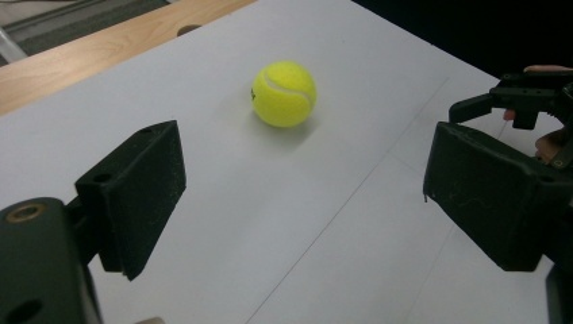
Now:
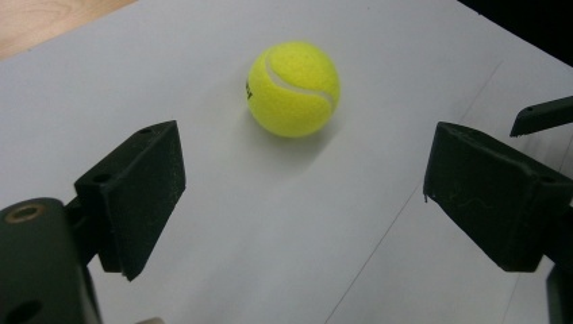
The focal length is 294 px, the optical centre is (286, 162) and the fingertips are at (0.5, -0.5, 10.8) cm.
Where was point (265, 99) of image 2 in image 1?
[263, 98]
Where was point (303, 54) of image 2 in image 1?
[288, 67]
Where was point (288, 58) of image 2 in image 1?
[279, 70]
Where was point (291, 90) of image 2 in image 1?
[281, 90]
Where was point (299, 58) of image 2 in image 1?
[286, 70]
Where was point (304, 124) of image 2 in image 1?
[292, 116]
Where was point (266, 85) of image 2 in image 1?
[264, 88]
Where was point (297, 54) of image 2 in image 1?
[285, 67]
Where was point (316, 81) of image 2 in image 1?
[298, 85]
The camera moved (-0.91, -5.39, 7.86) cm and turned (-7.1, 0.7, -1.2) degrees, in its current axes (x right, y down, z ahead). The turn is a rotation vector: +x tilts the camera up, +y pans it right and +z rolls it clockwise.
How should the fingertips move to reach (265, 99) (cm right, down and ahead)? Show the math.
Match in image 1: (263, 98)
Lens distortion: small
Without the rotation = (263, 98) rotated by (7.1, -0.7, 1.2) degrees = (260, 58)
Parallax in y = 58 − 99 = -41 px
Pixels from centre = 58 − 162 = -104 px
Depth = (focal length × move down − pixels from centre × move ahead) ÷ parallax = (294 × (-5.39) − (-104) × 7.86) ÷ (-41) = (-1584.66 − (-817.44)) ÷ (-41) = -767.22 ÷ (-41) = 18.7 cm
Right of the camera = (x − centre x) × depth ÷ focal length = (265 − 286) × 18.7 ÷ 294 = -1.3 cm
Down from the camera = (y − centre y) × depth ÷ focal length = (99 − 162) × 18.7 ÷ 294 = -4.0 cm
From the fingertips = (right, down, depth) − fingertips = (-1.3, -4.0, 18.7) − (0.5, -0.5, 10.8) = (-1.8, -3.5, 7.9) cm
If I closed now, would that point be between the fingertips? no
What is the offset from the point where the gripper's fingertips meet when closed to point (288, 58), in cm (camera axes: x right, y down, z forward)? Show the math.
Match in image 1: (279, 70)
Lens distortion: small
Without the rotation = (279, 70) rotated by (7.1, -0.7, 1.2) degrees = (277, 28)
Parallax in y = 28 − 58 = -30 px
Pixels from centre = 28 − 162 = -134 px
Depth = (focal length × move down − pixels from centre × move ahead) ÷ parallax = (294 × (-5.39) − (-134) × 7.86) ÷ (-30) = (-1584.66 − (-1053.24)) ÷ (-30) = -531.42 ÷ (-30) = 17.7 cm
Right of the camera = (x − centre x) × depth ÷ focal length = (288 − 286) × 17.7 ÷ 294 = 0.1 cm
Down from the camera = (y − centre y) × depth ÷ focal length = (58 − 162) × 17.7 ÷ 294 = -6.3 cm
From the fingertips = (right, down, depth) − fingertips = (0.1, -6.3, 17.7) − (0.5, -0.5, 10.8) = (-0.4, -5.8, 6.9) cm
If I closed now, would that point be between the fingertips? no
